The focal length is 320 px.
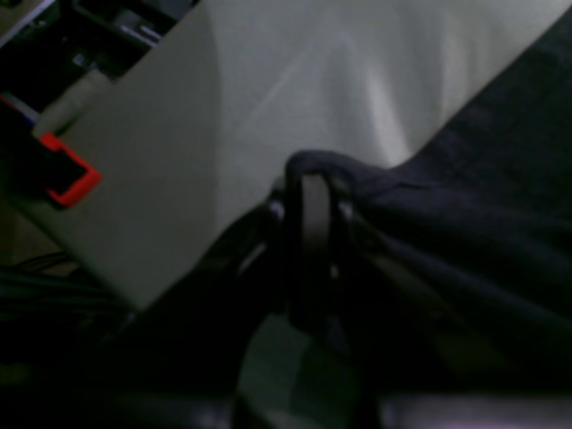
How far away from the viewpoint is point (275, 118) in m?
0.211

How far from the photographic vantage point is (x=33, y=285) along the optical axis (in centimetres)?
56.2

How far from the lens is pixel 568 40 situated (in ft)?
0.679

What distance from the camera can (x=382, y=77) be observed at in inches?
8.38

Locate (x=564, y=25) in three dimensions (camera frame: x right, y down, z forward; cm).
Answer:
(19.1, -13.0, 21.2)

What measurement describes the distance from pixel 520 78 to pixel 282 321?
8.34 inches

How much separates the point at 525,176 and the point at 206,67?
8.56 inches

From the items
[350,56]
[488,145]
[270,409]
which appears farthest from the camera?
[350,56]

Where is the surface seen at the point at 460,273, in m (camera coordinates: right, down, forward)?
(0.088, 0.030, 0.159)

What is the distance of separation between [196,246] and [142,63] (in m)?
0.150

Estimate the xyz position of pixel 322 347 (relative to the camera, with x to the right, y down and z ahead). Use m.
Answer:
(0.018, 0.066, 0.159)

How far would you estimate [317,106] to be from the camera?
211mm

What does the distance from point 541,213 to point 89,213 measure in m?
0.262

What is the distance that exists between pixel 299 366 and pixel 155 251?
102mm

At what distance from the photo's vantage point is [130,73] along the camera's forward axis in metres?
0.240

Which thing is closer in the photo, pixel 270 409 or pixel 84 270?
pixel 270 409

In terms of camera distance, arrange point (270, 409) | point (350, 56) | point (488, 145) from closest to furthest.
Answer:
1. point (270, 409)
2. point (488, 145)
3. point (350, 56)

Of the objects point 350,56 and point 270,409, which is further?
point 350,56

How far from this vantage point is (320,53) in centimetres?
22.5

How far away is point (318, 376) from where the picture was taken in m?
0.154

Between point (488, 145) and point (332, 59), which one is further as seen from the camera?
point (332, 59)

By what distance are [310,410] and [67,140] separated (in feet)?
0.740

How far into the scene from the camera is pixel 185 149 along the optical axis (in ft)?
0.692
